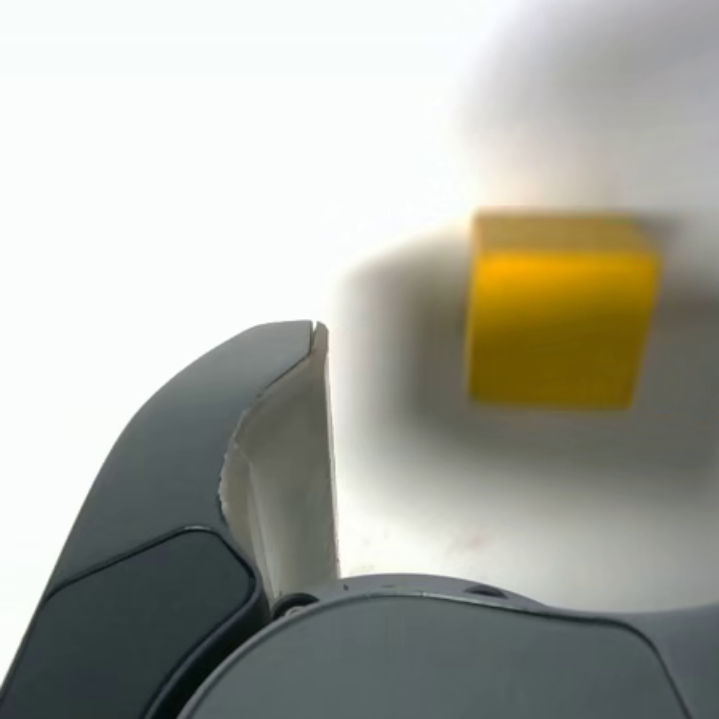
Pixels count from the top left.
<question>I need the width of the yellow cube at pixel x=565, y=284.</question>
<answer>4.2 cm</answer>
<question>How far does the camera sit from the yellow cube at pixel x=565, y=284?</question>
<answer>14.5 cm</answer>
